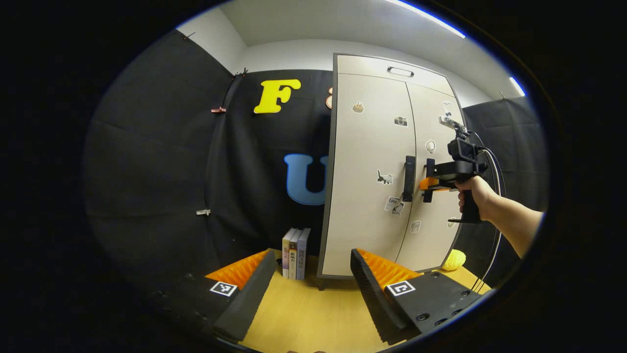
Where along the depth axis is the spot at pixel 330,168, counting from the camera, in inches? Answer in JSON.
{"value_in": 17.7}
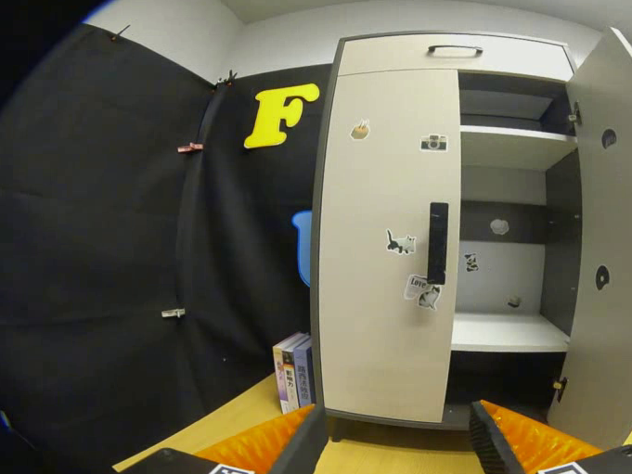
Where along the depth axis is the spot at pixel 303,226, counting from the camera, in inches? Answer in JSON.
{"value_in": 39.8}
